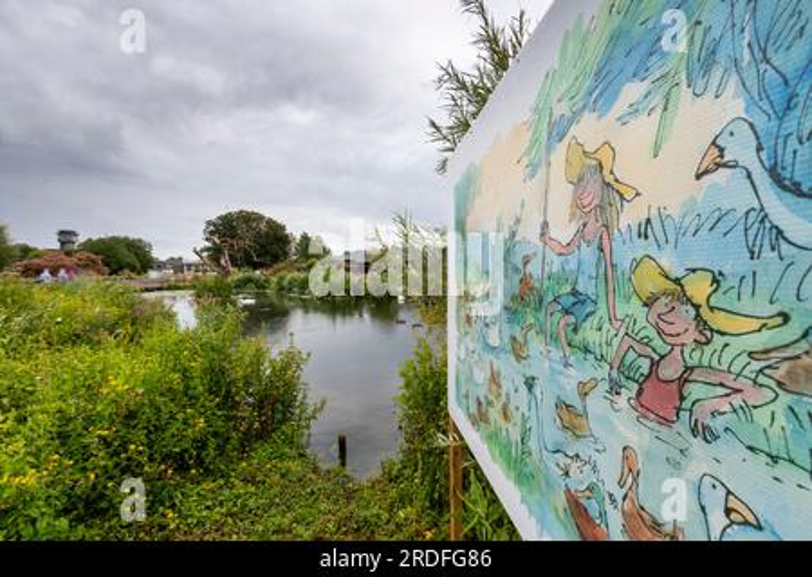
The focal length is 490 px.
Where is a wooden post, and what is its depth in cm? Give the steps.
Position in the image: (455, 480)
Endpoints: (450, 415), (455, 540)
Span in the image = √((455 - 450)² + (540 - 415)²) = 125 px
Real span ≈ 60.0 cm
Distance from the camera = focal length × real span / span in the image = 490 × 60.0 / 125 = 235.2 cm
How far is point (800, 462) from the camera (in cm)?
65.9
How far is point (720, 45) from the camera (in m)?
0.740
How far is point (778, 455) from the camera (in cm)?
67.9
